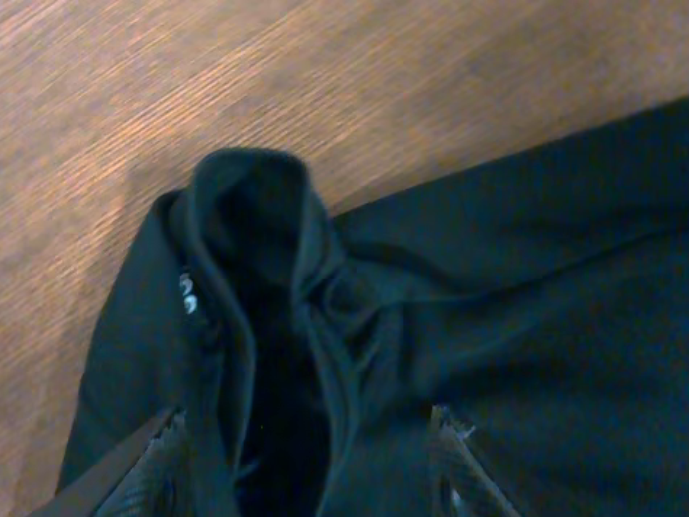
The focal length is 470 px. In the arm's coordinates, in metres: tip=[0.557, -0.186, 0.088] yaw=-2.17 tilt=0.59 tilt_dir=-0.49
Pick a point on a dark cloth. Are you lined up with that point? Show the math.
Dark cloth: pixel (537, 295)
Where the gripper would land: (322, 385)
Error right in the image ~ 0.081 m
Error up in the image ~ 0.032 m
Image right, in the arm's axes = (cos(yaw), sin(yaw)) = (cos(-2.17), sin(-2.17)) = (-0.564, -0.826)
Image up, in the arm's axes = (-sin(yaw), cos(yaw)) = (0.826, -0.564)
Move = error right * image right + error up * image up = 0.081 * (-0.564, -0.826) + 0.032 * (0.826, -0.564) = (-0.019, -0.085) m
Target = tip + move = (0.557, -0.186) + (-0.019, -0.085) = (0.538, -0.271) m
Distance to move = sqrt((-0.019)**2 + (-0.085)**2) = 0.087 m
Lined up (within 0.02 m)? 0.087 >= 0.02, so no
